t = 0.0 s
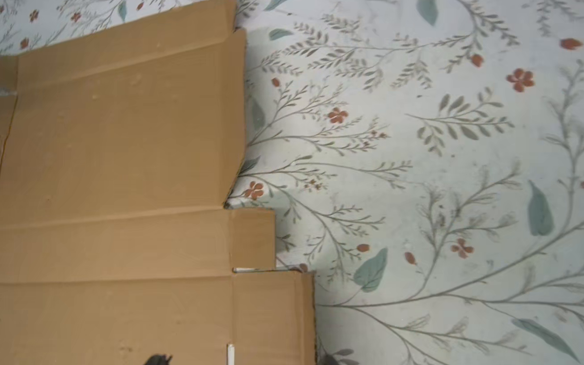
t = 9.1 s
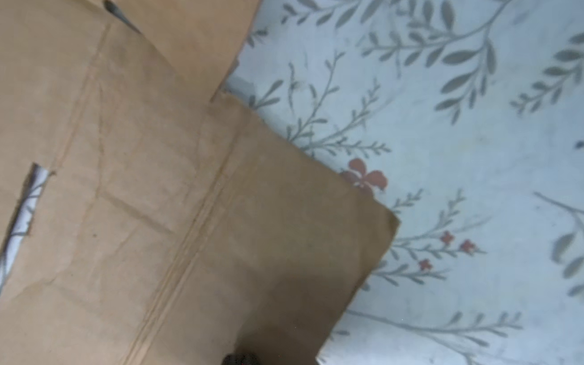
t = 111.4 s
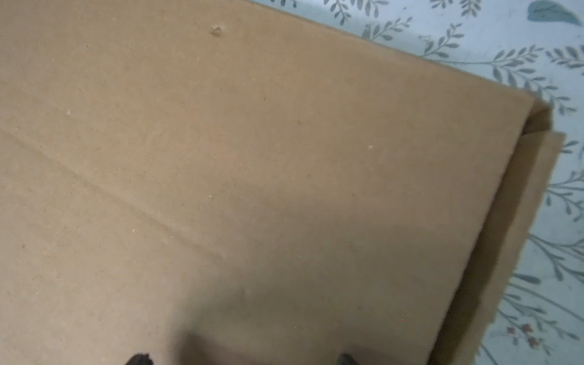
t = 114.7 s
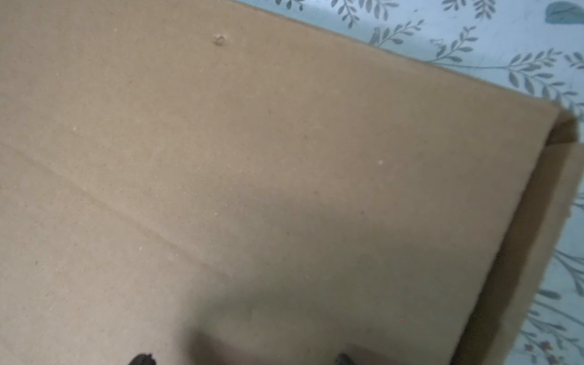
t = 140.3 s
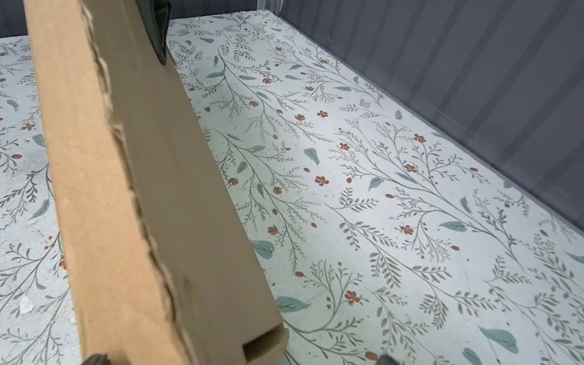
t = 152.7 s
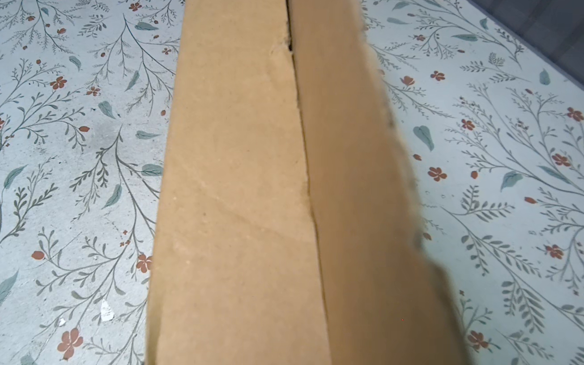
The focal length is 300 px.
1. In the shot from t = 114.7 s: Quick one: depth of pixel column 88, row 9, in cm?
It's 13.2 cm away.
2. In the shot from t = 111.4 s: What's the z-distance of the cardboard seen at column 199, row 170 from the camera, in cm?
About 11.3 cm.
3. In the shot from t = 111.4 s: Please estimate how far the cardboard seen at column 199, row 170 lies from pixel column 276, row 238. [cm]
About 3.8 cm.
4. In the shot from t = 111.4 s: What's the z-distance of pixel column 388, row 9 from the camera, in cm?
It's roughly 18.0 cm from the lens.
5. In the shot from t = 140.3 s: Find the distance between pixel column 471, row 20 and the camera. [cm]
49.0 cm or so.
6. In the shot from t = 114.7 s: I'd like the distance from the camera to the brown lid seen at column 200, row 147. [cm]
About 11.5 cm.
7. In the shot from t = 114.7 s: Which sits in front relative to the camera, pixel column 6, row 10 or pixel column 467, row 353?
Pixel column 467, row 353.
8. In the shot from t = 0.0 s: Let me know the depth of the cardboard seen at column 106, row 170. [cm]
The cardboard seen at column 106, row 170 sits about 27.5 cm away.
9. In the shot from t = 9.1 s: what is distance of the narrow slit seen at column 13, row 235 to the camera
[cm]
About 9.0 cm from the camera.
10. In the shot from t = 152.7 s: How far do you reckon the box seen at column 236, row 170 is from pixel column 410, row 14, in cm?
Just about 47.2 cm.
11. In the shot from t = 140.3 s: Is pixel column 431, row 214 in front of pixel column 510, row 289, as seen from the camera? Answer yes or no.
no
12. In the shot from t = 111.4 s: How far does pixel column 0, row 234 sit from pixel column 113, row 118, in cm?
Looks like 6.8 cm.
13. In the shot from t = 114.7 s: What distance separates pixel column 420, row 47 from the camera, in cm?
Estimated at 17.1 cm.
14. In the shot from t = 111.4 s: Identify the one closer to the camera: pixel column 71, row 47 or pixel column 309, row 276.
Pixel column 309, row 276 is in front.
